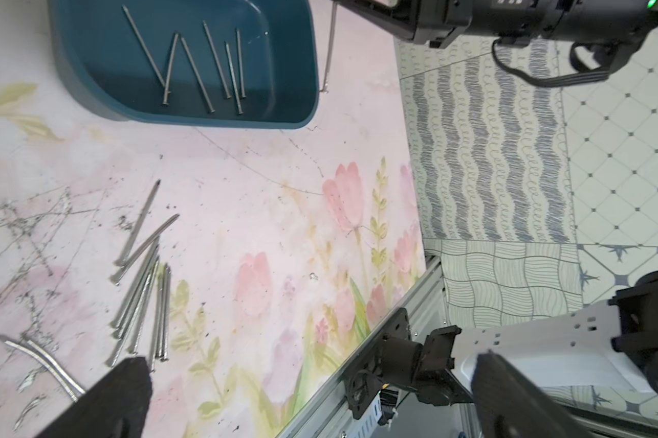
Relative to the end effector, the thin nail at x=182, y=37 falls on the left.
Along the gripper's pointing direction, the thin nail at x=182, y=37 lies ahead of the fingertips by 29.3 cm.
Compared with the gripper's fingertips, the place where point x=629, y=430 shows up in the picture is lower.
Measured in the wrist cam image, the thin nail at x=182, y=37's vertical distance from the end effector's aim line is 5.4 cm up.
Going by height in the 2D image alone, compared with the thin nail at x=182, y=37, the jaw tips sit lower.
